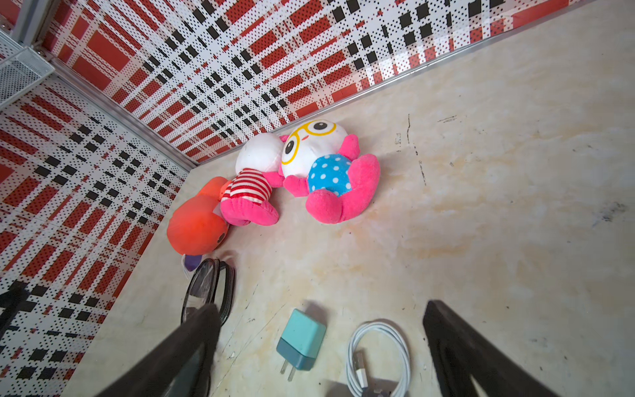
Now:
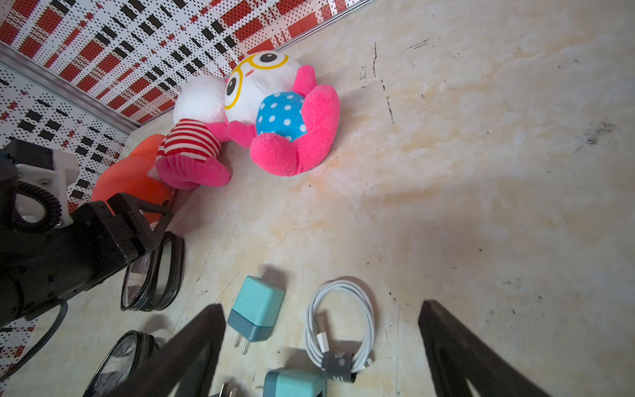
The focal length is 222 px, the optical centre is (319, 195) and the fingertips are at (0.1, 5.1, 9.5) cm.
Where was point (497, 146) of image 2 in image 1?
[520, 214]
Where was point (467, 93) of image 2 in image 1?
[492, 165]
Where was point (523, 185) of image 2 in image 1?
[545, 252]
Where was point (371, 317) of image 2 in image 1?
[407, 360]
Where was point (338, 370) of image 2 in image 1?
out of view
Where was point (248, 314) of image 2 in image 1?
[296, 344]
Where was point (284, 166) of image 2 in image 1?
[332, 217]
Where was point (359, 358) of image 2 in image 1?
[396, 396]
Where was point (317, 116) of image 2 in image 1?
[362, 178]
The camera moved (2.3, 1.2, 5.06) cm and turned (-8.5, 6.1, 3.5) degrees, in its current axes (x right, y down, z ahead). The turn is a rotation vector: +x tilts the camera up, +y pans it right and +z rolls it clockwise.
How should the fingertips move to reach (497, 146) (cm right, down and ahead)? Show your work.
Same point in image 1: (520, 214)
Lens distortion: small, but non-square pixels can throw off triangulation
Depth by eye ≈ 19.6 cm
Right of the camera ≈ 15.7 cm
Down from the camera ≈ -4.0 cm
Offset = (right, down, depth) − fingertips = (15.7, -4.0, 19.6) − (0.1, 5.1, 9.5) = (15.6, -9.1, 10.1) cm
Between the fingers? no
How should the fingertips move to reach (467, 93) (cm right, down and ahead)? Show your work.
Same point in image 1: (492, 165)
Lens distortion: small, but non-square pixels can throw off triangulation
Depth by eye ≈ 22.7 cm
Right of the camera ≈ 15.1 cm
Down from the camera ≈ -9.7 cm
Offset = (right, down, depth) − fingertips = (15.1, -9.7, 22.7) − (0.1, 5.1, 9.5) = (15.0, -14.8, 13.2) cm
Between the fingers? no
